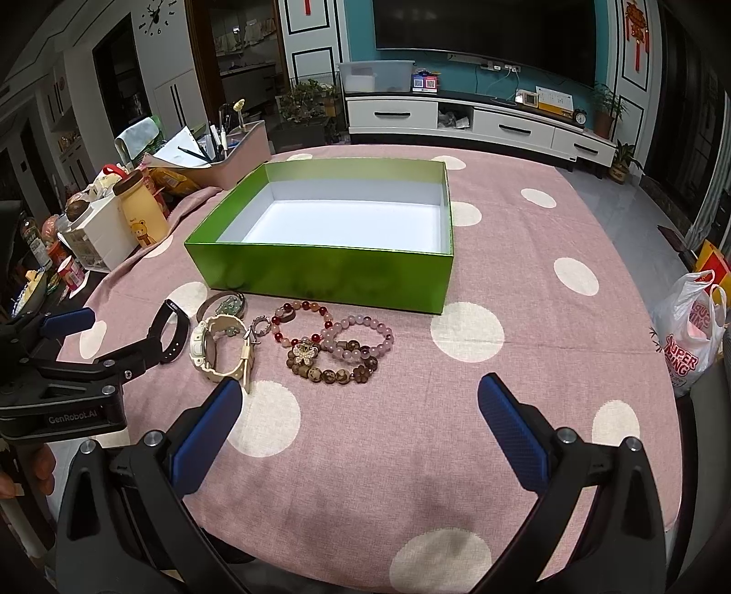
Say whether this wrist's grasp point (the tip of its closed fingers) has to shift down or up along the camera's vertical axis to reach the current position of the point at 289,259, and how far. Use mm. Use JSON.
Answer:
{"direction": "up", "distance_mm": 70}

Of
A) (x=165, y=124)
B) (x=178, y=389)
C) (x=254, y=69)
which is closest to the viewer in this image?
(x=178, y=389)

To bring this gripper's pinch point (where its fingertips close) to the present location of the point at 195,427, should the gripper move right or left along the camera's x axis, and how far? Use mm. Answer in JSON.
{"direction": "left", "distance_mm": 53}

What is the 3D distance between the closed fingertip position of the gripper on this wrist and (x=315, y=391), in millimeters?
109

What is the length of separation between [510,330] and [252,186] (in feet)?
1.25

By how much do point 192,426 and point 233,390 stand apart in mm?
29

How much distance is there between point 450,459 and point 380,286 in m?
0.16

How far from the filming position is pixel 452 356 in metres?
0.23

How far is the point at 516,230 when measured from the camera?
34.5 cm

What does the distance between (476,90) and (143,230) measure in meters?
2.17

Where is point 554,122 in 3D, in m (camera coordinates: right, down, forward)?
(1.288, -1.166, 1.272)

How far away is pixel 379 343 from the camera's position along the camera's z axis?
0.816 ft

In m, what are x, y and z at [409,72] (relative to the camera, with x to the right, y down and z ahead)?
(0.298, -1.394, 1.324)

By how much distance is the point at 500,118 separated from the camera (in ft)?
4.57

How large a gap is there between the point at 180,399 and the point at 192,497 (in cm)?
9.8

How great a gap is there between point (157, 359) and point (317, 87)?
2088mm

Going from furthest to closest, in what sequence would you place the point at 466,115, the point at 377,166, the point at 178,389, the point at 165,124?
the point at 165,124, the point at 466,115, the point at 377,166, the point at 178,389

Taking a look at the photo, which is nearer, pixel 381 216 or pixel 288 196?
pixel 381 216

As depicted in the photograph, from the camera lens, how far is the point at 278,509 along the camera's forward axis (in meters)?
0.15

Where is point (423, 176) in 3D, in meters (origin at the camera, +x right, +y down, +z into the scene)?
(0.086, -0.166, 0.357)

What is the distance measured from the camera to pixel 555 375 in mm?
205

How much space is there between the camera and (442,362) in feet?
0.75

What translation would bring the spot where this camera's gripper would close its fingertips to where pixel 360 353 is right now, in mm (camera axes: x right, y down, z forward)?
(-2, 13, 111)

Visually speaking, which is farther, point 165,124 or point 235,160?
point 165,124

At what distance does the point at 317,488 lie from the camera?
16.7cm

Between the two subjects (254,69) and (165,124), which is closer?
(165,124)

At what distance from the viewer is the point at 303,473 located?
0.575 ft
